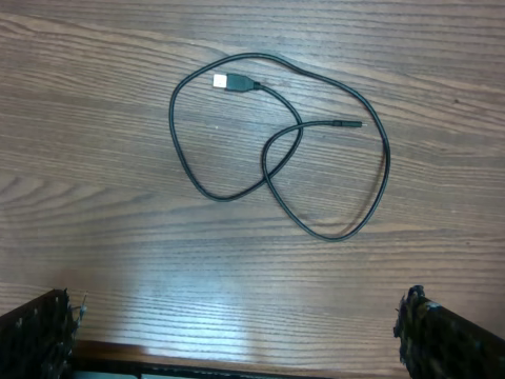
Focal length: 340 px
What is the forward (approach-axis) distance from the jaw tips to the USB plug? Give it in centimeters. 28.6 cm.
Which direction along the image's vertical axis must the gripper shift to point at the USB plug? Up.
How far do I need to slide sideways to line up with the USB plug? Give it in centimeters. 0.7 cm left.
